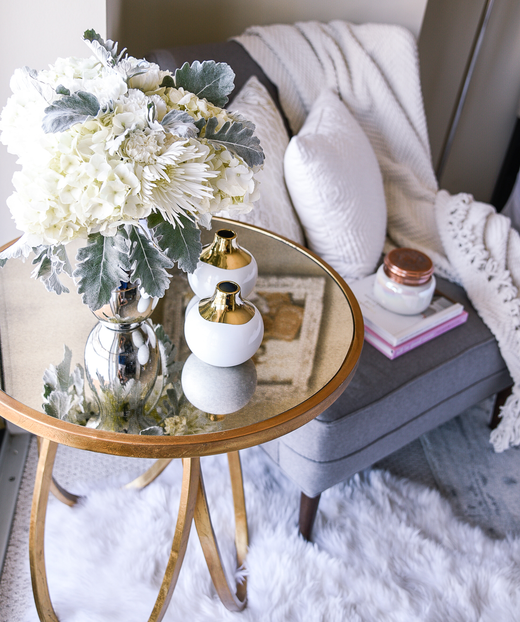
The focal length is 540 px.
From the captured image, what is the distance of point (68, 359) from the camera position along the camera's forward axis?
768 millimetres

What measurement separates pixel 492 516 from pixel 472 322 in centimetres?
46

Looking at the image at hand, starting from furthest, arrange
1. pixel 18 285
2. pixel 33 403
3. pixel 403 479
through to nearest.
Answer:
pixel 403 479 > pixel 18 285 > pixel 33 403

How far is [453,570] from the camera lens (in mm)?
1079

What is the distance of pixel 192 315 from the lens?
720 mm

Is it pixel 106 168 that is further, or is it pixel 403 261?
pixel 403 261

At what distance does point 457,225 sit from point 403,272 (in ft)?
1.15

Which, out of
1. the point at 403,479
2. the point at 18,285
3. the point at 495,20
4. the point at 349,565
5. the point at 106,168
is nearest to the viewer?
the point at 106,168

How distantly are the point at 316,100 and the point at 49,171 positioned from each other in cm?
100

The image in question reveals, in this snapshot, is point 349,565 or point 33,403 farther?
point 349,565

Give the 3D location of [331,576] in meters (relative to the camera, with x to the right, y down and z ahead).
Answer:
(0.14, 0.51, 1.04)

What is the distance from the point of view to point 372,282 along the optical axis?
1254 millimetres

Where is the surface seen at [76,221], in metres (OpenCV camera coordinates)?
(-0.20, -0.10, 0.58)

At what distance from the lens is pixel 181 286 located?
3.08ft

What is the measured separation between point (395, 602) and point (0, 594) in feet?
2.43

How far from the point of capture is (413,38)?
5.00ft

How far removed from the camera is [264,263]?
3.30ft

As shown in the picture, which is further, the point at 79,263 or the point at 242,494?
the point at 242,494

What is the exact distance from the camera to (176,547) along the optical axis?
2.64 ft

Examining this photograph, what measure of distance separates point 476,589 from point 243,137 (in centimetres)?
97

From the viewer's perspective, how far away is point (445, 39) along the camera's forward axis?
77.2 inches

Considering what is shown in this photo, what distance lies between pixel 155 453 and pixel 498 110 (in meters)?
2.19

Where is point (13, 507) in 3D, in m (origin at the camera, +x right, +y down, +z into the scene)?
(-0.53, 0.43, 1.17)
